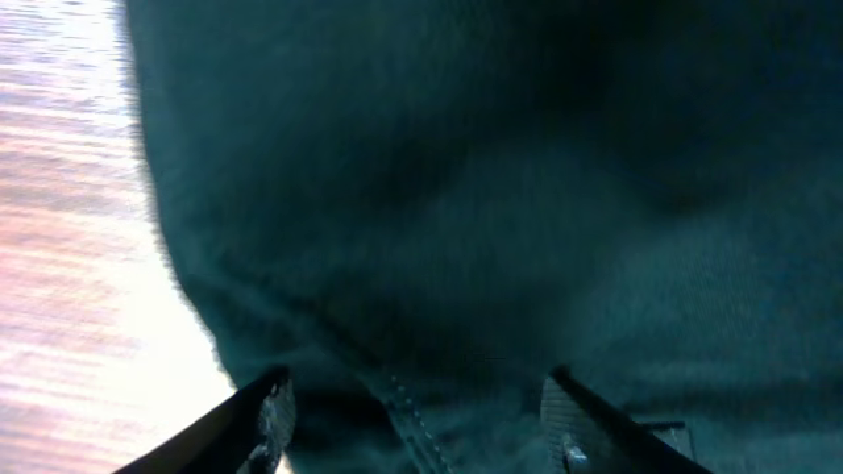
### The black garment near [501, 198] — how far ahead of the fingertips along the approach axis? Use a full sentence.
Ignoring sideways offset, the black garment near [501, 198] is ahead of the fingertips along the gripper's axis by 1.5cm.

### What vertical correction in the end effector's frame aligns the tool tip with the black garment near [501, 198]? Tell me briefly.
Go 4.0cm up.

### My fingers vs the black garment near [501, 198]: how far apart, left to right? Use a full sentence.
The TCP must translate sideways to align with the black garment near [501, 198], by 1.8cm right.

